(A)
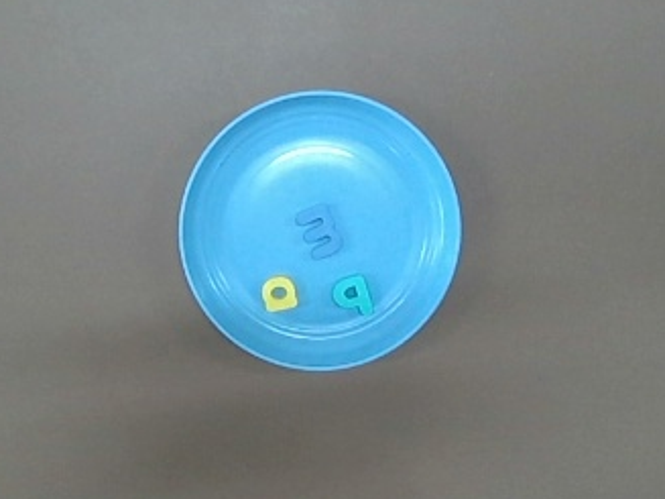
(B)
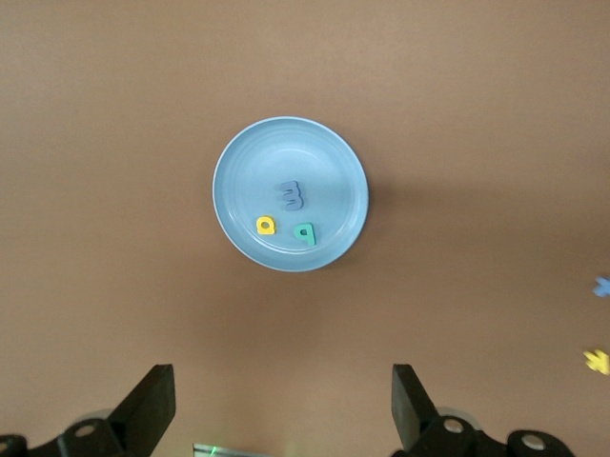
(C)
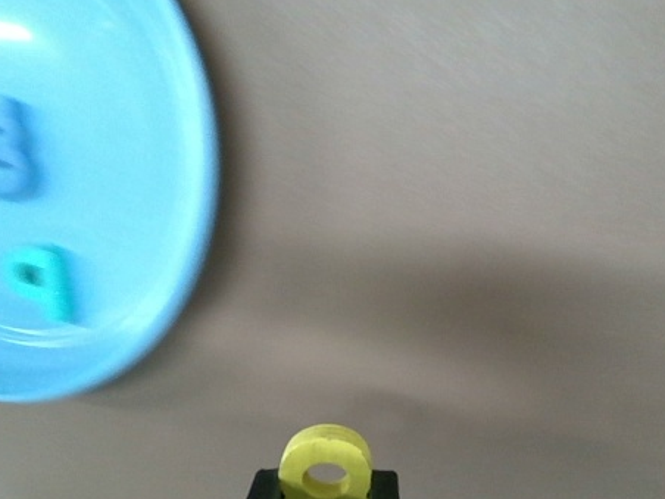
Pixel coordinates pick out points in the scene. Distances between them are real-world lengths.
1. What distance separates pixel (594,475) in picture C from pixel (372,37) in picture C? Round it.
18 cm or so.
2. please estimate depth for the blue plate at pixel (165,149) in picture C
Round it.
Approximately 21 cm.
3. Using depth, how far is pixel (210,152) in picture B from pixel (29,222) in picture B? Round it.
I'd say 31 cm.
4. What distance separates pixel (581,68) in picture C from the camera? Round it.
Looks like 18 cm.
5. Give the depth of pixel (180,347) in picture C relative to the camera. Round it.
Approximately 23 cm.
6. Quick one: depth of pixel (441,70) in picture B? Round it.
Roughly 42 cm.
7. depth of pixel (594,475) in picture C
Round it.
The depth is 20 cm.
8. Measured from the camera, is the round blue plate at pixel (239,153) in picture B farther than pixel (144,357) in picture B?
no
